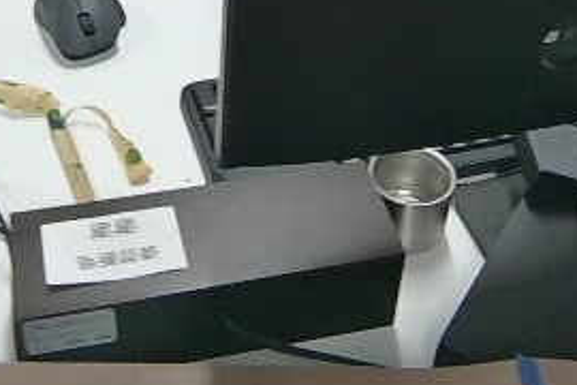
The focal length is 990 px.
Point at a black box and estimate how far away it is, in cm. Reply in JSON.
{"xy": [293, 251], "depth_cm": 57.9}
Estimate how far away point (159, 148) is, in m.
0.741
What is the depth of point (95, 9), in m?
0.828
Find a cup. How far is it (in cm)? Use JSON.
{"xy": [415, 180], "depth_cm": 67.7}
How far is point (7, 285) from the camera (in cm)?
63.8
